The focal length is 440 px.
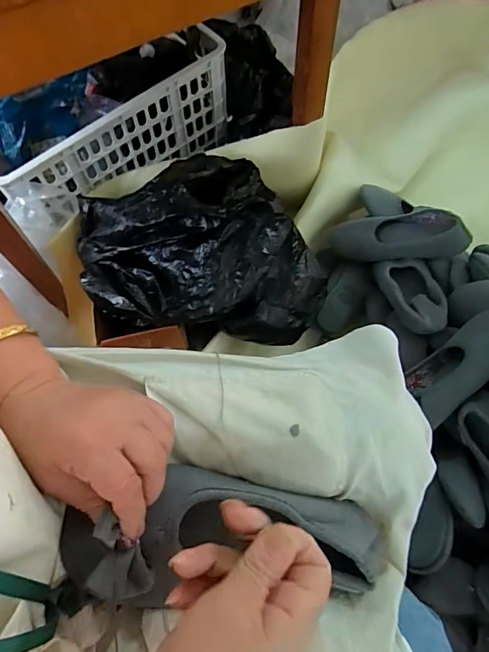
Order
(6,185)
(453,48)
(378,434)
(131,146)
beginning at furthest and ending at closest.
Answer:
(453,48) > (131,146) > (6,185) > (378,434)

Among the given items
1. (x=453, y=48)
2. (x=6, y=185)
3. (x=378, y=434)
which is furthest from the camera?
(x=453, y=48)

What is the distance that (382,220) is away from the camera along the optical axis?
2.716 ft

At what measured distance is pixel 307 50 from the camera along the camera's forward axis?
683mm

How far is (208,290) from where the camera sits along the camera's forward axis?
0.66 metres

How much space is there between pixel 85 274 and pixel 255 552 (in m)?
0.58

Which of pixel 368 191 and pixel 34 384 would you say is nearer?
pixel 34 384

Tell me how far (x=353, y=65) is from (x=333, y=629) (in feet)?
3.92

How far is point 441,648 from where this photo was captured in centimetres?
31.1

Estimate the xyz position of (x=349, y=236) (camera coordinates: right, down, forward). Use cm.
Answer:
(19.8, -17.0, 83.4)

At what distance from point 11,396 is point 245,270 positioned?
0.43 meters

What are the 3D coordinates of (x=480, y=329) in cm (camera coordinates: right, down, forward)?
(34.5, 0.6, 64.3)

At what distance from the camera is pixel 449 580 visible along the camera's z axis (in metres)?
0.59

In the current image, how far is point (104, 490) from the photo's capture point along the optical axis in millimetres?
267

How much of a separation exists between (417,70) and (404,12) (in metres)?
0.14

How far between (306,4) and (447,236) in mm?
423

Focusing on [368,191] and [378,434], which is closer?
[378,434]

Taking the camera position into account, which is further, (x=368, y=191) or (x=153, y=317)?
(x=368, y=191)

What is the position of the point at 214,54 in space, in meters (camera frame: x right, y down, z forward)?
(-0.055, -0.503, 0.814)

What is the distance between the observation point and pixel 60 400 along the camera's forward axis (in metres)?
0.29

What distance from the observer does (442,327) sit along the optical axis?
703mm

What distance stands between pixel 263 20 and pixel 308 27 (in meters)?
0.67

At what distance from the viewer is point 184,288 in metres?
0.70
